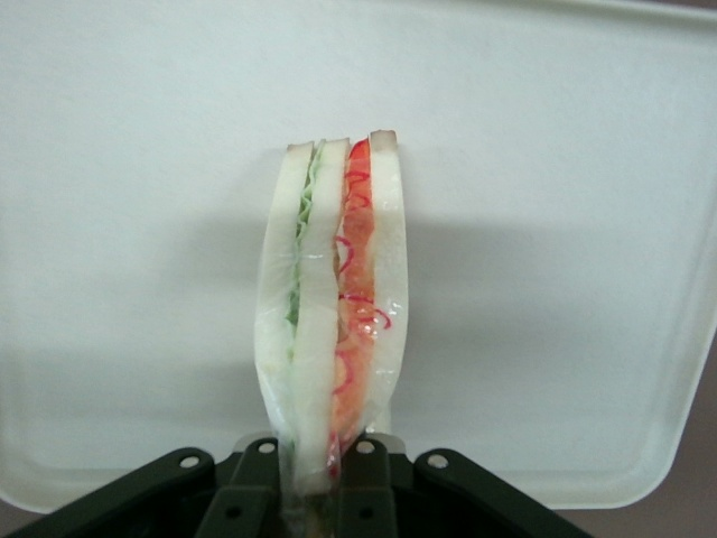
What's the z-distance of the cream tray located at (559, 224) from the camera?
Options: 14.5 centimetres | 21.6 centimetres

21.6 centimetres

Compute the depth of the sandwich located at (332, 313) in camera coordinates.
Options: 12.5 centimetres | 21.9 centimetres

12.5 centimetres

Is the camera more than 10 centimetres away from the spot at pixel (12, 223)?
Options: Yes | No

Yes

